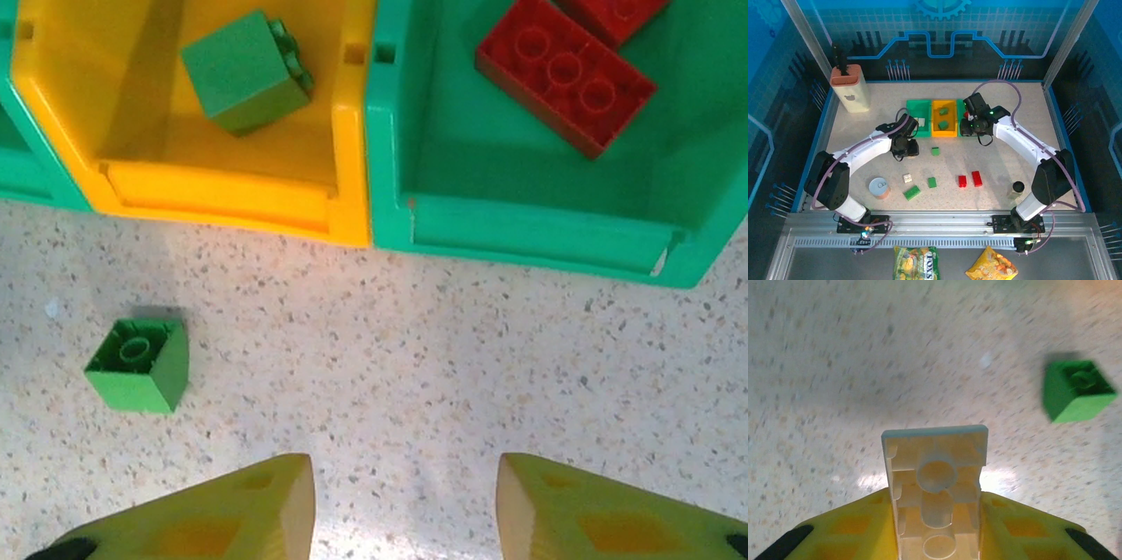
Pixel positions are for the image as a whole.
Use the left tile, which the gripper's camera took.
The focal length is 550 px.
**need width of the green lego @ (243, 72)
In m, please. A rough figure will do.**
~0.04m

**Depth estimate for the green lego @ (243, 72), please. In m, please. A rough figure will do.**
~0.22m

